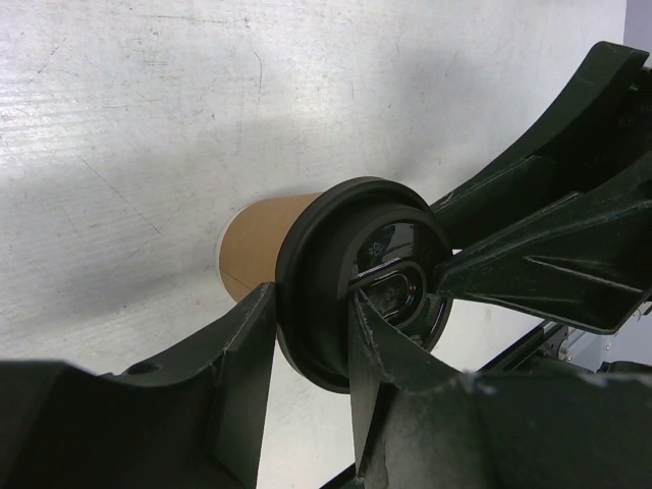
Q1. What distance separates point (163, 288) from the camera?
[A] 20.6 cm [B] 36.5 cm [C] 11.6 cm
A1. A

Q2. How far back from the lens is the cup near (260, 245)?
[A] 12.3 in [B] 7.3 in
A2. B

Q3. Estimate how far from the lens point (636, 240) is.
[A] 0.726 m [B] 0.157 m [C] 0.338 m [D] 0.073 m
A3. B

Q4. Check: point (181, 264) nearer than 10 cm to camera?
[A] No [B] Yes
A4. A

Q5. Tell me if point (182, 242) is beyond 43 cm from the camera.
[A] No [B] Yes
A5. A

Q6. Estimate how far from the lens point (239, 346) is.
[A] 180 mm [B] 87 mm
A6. B

